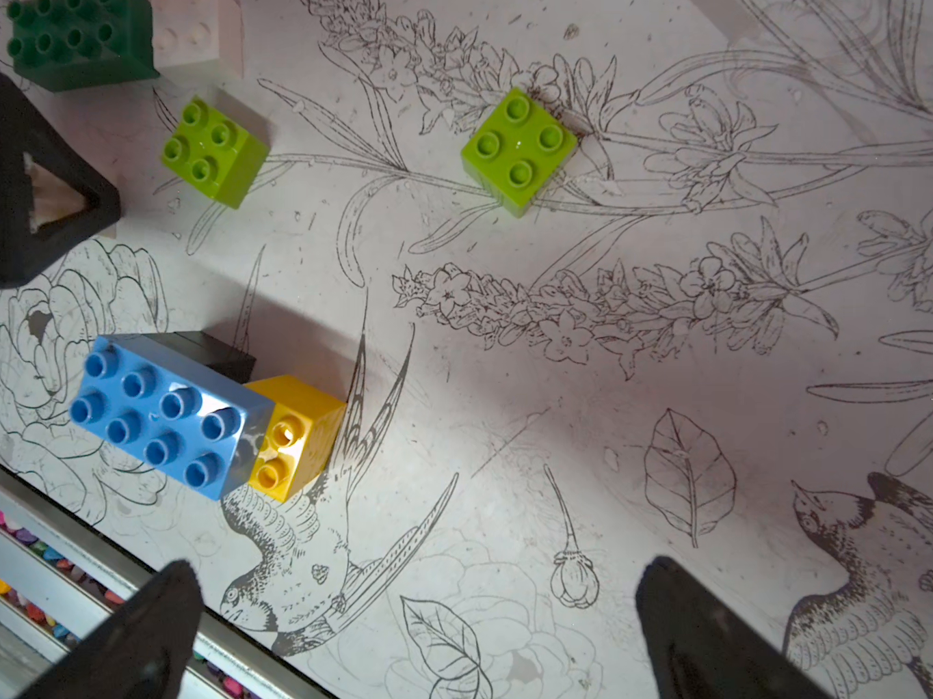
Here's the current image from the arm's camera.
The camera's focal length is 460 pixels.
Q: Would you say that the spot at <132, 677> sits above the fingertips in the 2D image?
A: no
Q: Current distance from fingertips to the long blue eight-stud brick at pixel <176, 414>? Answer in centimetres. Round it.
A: 10
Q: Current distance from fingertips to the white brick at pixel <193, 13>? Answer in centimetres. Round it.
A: 23
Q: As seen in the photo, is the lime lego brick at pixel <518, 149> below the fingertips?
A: no
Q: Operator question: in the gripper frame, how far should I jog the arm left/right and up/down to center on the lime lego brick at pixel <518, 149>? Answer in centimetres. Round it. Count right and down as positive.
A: [4, -7]
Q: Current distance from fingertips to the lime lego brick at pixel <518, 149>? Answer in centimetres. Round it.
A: 14
